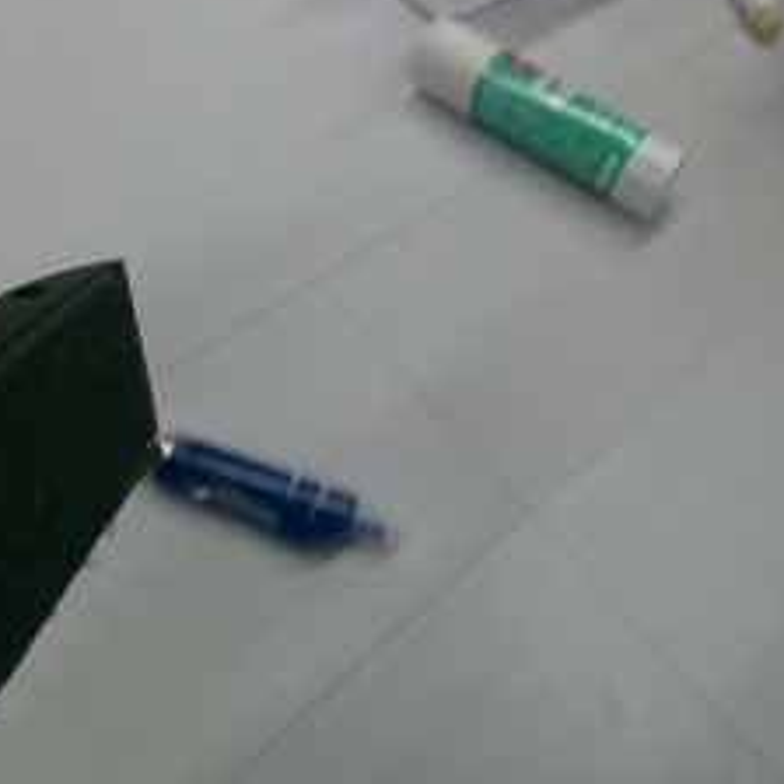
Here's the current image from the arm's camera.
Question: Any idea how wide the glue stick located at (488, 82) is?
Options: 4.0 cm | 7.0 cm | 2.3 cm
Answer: 2.3 cm

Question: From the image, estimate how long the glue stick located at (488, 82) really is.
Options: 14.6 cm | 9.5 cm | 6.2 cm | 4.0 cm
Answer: 9.5 cm

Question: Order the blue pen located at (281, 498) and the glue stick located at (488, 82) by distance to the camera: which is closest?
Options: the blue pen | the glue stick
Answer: the blue pen

